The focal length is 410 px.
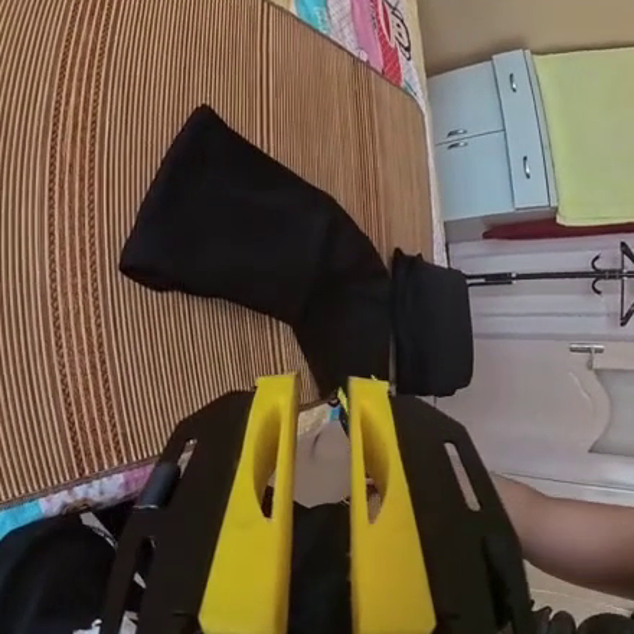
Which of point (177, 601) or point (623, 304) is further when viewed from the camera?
point (623, 304)

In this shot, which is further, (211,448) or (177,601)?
(211,448)

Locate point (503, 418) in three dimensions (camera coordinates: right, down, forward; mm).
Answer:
(1001, 517, 1980)

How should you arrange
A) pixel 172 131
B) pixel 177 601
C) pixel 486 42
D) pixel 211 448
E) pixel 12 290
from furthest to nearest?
pixel 486 42
pixel 172 131
pixel 12 290
pixel 211 448
pixel 177 601

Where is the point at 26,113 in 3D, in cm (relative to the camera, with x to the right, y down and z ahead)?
(-28.5, -21.6, 32.3)

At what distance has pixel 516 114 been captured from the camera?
1525 millimetres

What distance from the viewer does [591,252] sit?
5.310 ft

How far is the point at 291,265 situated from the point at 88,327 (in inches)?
11.39

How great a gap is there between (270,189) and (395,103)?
51.0 cm

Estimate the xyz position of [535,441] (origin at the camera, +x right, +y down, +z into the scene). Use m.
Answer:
(1.145, 0.616, 1.860)

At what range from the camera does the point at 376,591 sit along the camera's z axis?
0.059 m

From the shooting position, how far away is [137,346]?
40.2cm

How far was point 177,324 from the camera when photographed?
445 mm

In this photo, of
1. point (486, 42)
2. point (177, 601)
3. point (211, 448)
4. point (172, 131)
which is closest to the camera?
point (177, 601)

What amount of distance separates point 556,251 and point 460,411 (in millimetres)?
1000

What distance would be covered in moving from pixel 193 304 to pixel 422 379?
46.7 centimetres

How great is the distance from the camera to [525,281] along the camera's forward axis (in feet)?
6.152

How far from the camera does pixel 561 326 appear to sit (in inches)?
69.76

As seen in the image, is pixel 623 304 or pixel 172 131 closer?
pixel 172 131

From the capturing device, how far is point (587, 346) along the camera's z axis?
1688 mm

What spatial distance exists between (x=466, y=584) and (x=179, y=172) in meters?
0.482

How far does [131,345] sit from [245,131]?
1.096 feet

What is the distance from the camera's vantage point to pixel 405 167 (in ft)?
2.874
